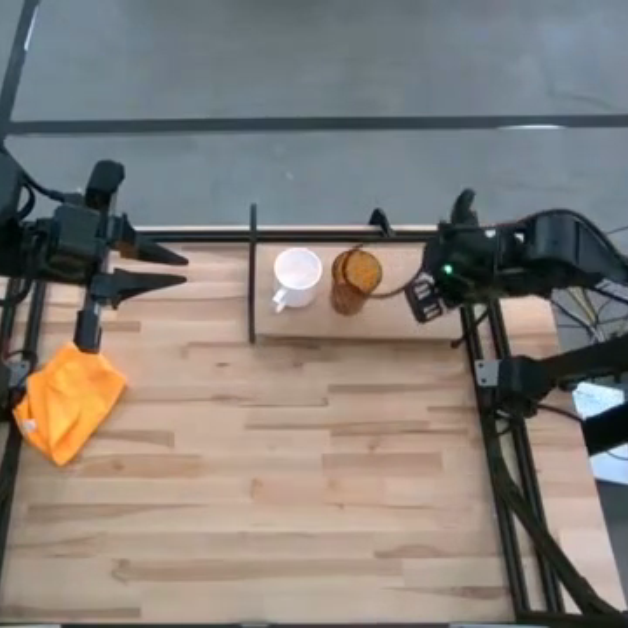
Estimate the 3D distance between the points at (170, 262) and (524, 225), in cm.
41.1
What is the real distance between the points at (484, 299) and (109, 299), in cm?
47.7
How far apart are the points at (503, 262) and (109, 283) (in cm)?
43.1
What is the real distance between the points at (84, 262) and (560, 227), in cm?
49.6
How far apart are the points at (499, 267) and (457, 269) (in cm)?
4.4
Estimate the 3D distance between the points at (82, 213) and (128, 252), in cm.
9.3
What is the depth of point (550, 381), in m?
0.855
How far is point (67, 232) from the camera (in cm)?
46.1
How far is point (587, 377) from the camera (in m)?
0.815
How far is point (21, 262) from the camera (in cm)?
51.1
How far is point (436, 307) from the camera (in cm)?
75.4
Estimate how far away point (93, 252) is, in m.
0.470
